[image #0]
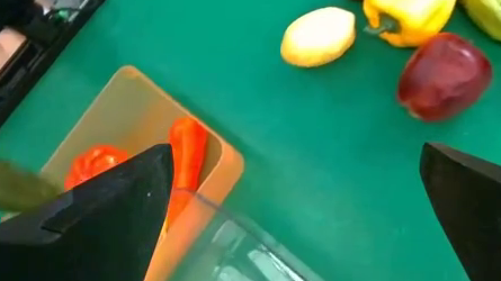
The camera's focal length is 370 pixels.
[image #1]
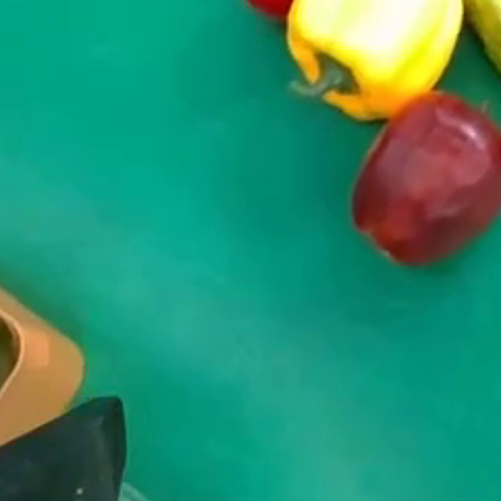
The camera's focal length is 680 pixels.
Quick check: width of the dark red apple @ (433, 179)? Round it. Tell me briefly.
Maybe 7 cm.
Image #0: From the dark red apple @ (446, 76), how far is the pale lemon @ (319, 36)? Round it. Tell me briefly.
Somewhere around 13 cm.
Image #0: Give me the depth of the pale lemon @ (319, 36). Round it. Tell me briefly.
Its depth is about 37 cm.
